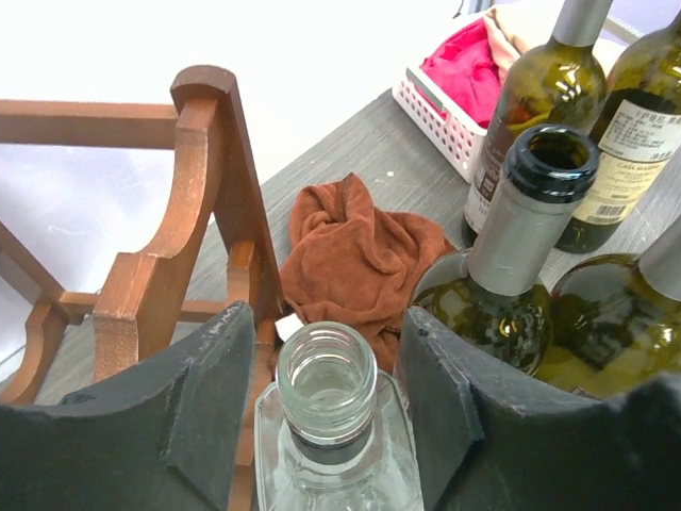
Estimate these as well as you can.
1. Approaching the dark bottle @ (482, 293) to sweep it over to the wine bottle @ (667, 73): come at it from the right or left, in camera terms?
Left.
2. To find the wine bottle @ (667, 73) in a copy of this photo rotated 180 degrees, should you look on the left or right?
Left.
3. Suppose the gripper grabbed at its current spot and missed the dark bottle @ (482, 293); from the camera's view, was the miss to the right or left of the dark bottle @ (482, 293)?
Left.
